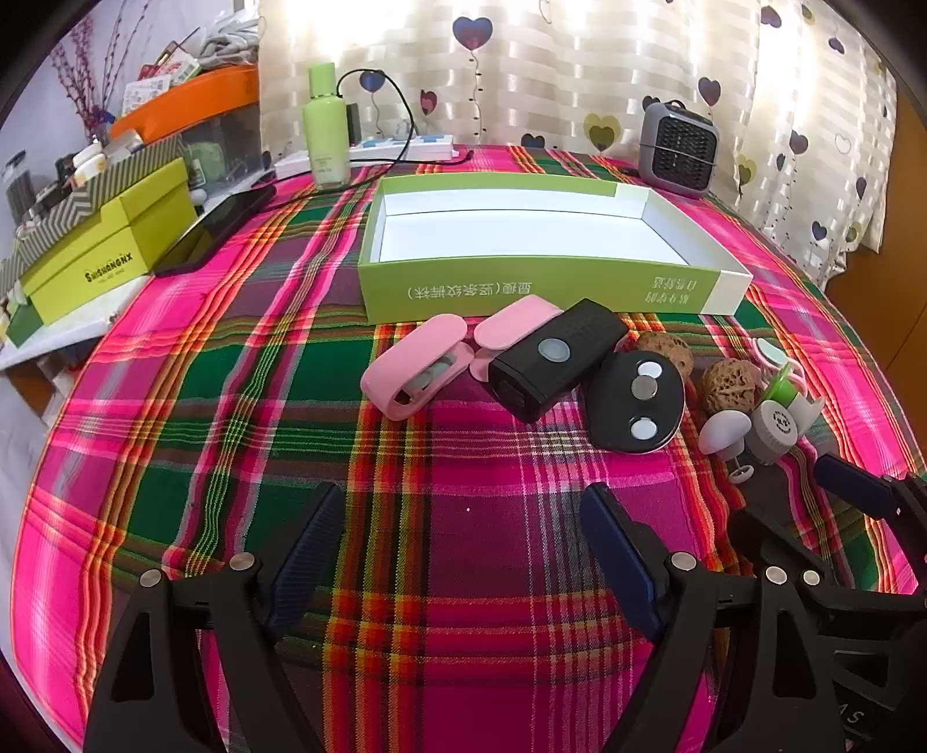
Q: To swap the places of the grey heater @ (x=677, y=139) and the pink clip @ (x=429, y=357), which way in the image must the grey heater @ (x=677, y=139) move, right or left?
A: left
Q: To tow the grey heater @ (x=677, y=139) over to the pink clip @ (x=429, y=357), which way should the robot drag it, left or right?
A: left
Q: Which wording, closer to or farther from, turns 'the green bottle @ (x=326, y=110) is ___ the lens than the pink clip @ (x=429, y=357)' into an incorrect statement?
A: closer to
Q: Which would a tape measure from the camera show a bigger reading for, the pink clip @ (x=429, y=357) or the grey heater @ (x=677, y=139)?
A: the grey heater
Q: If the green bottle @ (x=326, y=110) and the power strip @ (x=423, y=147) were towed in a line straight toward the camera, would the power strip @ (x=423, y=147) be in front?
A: no
